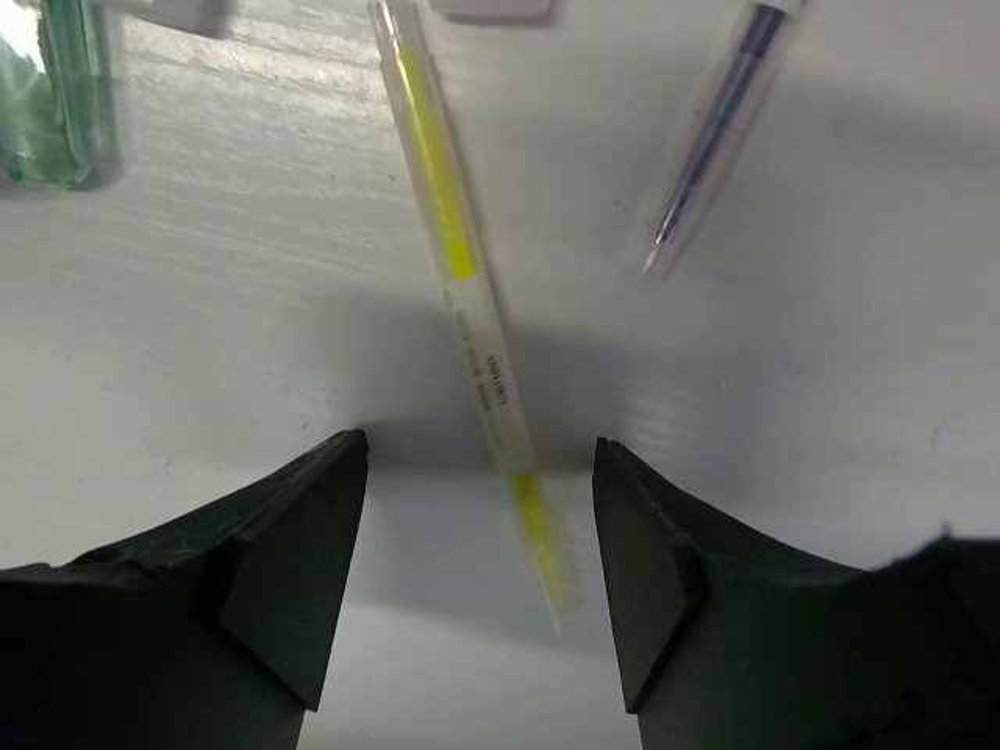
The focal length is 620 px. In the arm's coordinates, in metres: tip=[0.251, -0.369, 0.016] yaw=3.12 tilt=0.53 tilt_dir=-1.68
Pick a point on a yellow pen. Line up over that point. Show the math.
Yellow pen: at (408, 69)
Spot straight below the gripper: (474, 444)
Error right in the picture ≈ -0.012 m
Error up in the picture ≈ 0.084 m
Picture right, in the arm's axes = (cos(yaw), sin(yaw)) = (cos(3.12), sin(3.12)) = (-1.000, 0.022)
Picture up, in the arm's axes = (-sin(yaw), cos(yaw)) = (-0.022, -1.000)
Move = error right × picture right + error up × picture up = -0.012 × (-1.000, 0.022) + 0.084 × (-0.022, -1.000) = (0.010, -0.084) m
Goal = tip + move = (0.251, -0.369) + (0.010, -0.084) = (0.261, -0.453) m
Distance to move = √(0.010² + (-0.084)²) = 0.085 m
Lined up already (within 0.02 m)? 0.085 ≥ 0.02, so no
